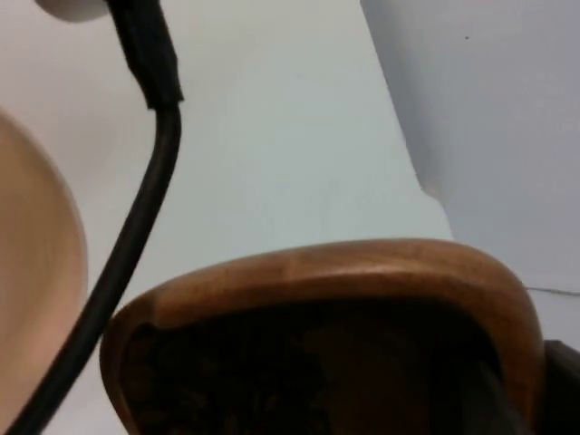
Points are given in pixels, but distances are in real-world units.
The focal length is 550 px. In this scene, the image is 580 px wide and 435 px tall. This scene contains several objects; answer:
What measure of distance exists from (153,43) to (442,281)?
0.262 ft

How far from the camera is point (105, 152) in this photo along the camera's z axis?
0.359 m

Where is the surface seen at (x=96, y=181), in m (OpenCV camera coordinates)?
(-0.123, -0.033, 0.356)

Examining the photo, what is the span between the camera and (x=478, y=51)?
0.507 meters

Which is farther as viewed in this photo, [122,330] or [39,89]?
[39,89]

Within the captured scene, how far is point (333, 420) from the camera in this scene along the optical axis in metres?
0.128

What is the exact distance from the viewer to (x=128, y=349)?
0.121 metres

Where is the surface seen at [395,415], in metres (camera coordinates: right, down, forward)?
(0.024, 0.041, 0.126)

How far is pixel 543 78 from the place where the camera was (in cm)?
48.0

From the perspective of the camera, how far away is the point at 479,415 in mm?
87

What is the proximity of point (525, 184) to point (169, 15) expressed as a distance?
373 mm

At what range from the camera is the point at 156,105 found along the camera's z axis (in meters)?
0.125

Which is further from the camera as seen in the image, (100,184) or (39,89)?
(100,184)

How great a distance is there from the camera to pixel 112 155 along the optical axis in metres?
0.362

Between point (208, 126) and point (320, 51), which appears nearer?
point (208, 126)

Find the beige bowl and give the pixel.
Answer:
(36, 272)

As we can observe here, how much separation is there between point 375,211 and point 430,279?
1.496 ft

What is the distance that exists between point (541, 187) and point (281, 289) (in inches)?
19.82
